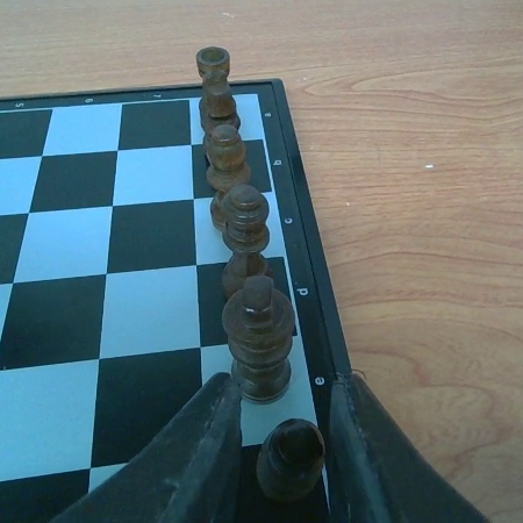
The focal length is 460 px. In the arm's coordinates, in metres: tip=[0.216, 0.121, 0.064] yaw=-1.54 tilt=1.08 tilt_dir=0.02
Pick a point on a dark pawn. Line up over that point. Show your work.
Dark pawn: at (291, 453)
Spot straight below the gripper: (290, 404)
Gap right in the picture ≈ 0.000 m
Gap up in the picture ≈ -0.010 m
Picture right, in the arm's axes = (cos(yaw), sin(yaw)) = (cos(-1.54), sin(-1.54)) = (0.031, -1.000)
Picture up, in the arm's axes = (-sin(yaw), cos(yaw)) = (1.000, 0.031)
Move = gap right * picture right + gap up * picture up = 0.000 * (0.031, -1.000) + (-0.010) * (1.000, 0.031) = (-0.010, 0.000) m
New position = tip + move = (0.216, 0.121) + (-0.010, 0.000) = (0.206, 0.121) m
Distance to move = sqrt((-0.010)^2 + 0.000^2) = 0.010 m
Lined up before moving (within 0.02 m)? 0.010 < 0.02, so yes
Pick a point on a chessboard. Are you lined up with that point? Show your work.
Chessboard: at (71, 255)
Spot straight below the gripper: (290, 404)
Gap right in the picture ≈ -0.080 m
Gap up in the picture ≈ 0.063 m
Picture right, in the arm's axes = (cos(yaw), sin(yaw)) = (cos(-1.54), sin(-1.54)) = (0.031, -1.000)
Picture up, in the arm's axes = (-sin(yaw), cos(yaw)) = (1.000, 0.031)
Move = gap right * picture right + gap up * picture up = -0.080 * (0.031, -1.000) + 0.063 * (1.000, 0.031) = (0.061, 0.082) m
New position = tip + move = (0.216, 0.121) + (0.061, 0.082) = (0.277, 0.203) m
Distance to move = sqrt(0.061^2 + 0.082^2) = 0.102 m
Lined up (within 0.02 m)? 0.102 >= 0.02, so no
